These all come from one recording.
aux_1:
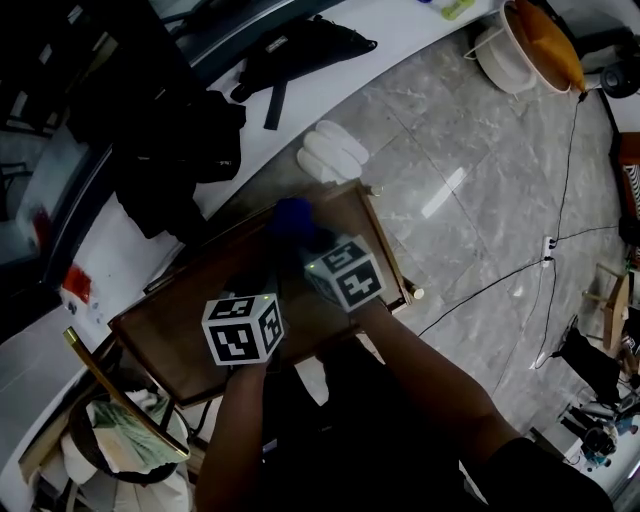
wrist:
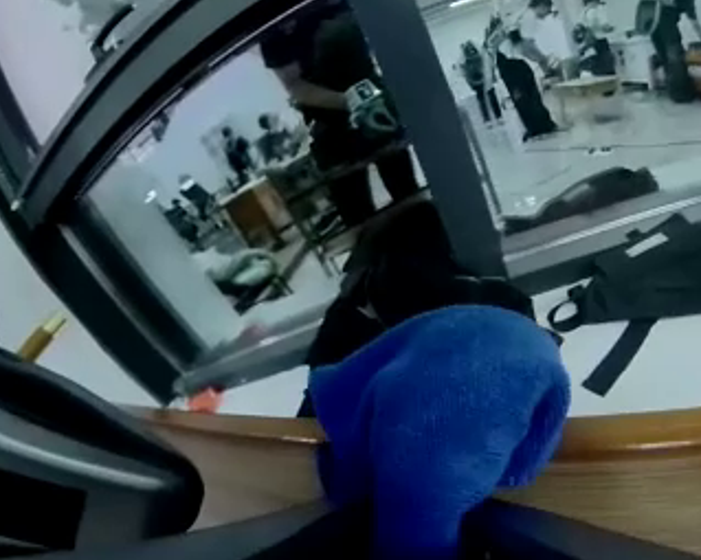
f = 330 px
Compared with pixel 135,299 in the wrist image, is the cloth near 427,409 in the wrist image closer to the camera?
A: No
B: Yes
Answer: B
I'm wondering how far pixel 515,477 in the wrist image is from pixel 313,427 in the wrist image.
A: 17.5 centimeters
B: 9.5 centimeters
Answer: B
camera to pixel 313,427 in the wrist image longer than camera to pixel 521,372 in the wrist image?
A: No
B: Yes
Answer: B
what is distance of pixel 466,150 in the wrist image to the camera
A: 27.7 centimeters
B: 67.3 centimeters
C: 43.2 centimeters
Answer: C
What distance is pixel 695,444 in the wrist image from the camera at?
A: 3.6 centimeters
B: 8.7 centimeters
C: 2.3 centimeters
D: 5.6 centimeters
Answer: D
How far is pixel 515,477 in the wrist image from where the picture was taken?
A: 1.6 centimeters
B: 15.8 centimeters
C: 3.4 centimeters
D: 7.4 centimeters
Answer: D
